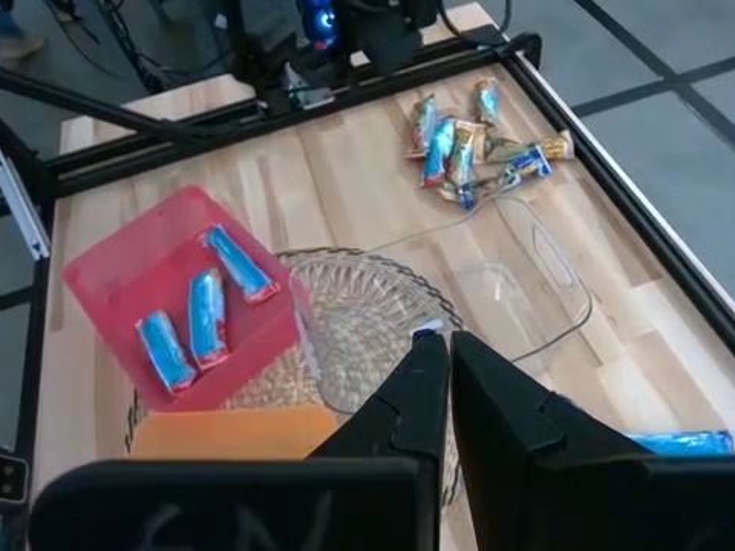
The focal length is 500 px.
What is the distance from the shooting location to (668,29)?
210.6 centimetres

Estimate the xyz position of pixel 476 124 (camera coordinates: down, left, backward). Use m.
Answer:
(-0.214, -0.156, -0.695)

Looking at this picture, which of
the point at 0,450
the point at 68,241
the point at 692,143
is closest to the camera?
the point at 0,450

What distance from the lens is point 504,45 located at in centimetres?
78.0

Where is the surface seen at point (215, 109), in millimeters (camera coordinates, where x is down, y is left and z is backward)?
(-265, 240, -814)

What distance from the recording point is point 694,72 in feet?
6.335

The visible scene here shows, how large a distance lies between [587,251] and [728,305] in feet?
0.511

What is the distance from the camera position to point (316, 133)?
76.6cm

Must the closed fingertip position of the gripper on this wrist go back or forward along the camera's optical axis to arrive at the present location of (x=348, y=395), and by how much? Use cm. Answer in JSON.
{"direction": "forward", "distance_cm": 41.7}

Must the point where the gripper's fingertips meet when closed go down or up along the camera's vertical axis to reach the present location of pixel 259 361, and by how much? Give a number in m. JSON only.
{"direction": "down", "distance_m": 0.074}

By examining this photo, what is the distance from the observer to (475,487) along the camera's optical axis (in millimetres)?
83

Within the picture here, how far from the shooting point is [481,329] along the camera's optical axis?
545mm

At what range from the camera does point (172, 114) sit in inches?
33.00

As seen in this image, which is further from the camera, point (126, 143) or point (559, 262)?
point (126, 143)

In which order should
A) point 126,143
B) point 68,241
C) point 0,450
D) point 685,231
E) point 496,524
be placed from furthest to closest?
point 685,231 → point 126,143 → point 68,241 → point 0,450 → point 496,524

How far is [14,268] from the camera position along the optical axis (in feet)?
6.166

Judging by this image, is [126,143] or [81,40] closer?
[126,143]

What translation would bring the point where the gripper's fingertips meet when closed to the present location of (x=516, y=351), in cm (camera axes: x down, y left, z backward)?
(6.3, -14.1, -41.6)

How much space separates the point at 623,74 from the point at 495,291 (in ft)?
6.239

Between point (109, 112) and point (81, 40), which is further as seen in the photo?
point (81, 40)

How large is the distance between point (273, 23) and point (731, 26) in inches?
92.78

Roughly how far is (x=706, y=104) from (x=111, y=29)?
2.144 m

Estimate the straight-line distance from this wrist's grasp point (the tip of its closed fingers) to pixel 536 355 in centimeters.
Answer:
44.5

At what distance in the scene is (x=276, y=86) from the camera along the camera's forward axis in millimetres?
740

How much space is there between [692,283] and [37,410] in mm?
740

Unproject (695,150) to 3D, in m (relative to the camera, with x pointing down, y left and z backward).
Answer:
(-0.453, -1.190, -1.700)

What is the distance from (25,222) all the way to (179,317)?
27.8 centimetres
